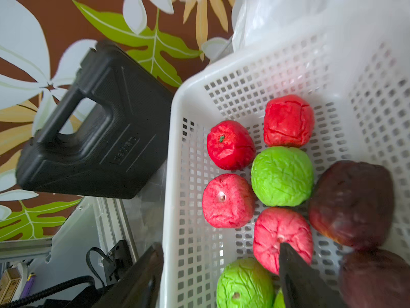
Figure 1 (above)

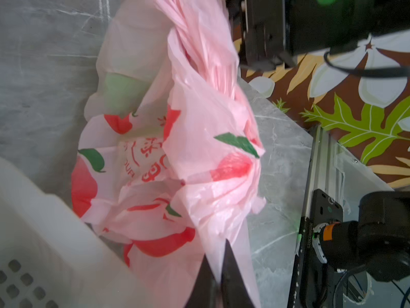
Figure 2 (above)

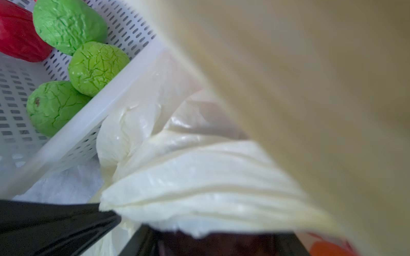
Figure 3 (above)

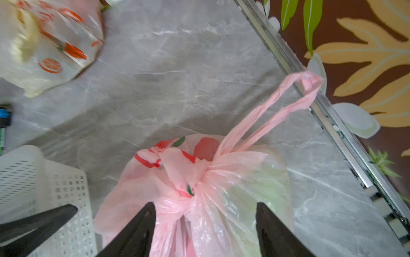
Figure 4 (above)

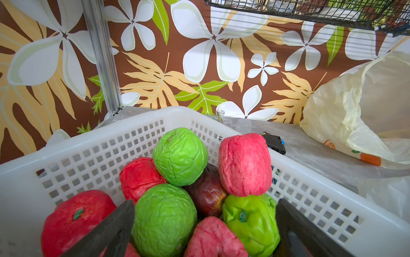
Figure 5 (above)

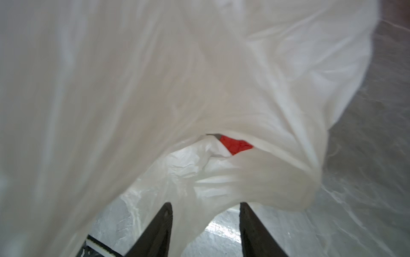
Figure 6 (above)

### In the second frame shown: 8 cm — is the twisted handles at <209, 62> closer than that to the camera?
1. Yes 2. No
2

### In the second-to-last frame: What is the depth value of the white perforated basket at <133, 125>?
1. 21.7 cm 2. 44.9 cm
1

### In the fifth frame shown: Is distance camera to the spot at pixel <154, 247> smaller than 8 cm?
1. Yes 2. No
2

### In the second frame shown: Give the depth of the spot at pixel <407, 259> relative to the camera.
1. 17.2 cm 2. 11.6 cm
1

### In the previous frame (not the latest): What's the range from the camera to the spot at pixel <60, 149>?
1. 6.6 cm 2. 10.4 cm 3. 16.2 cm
3

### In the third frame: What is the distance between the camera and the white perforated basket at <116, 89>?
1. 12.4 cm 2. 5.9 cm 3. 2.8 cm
1

